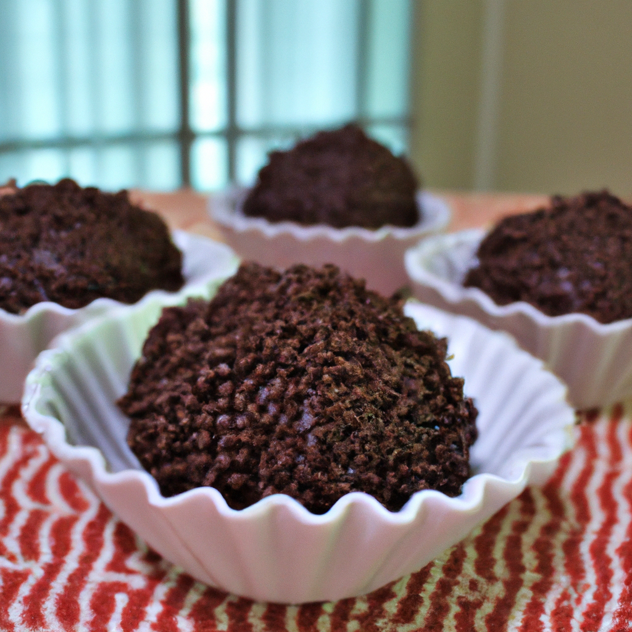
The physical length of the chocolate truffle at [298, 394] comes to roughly 4 centimetres.
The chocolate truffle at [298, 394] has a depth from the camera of 11 centimetres.
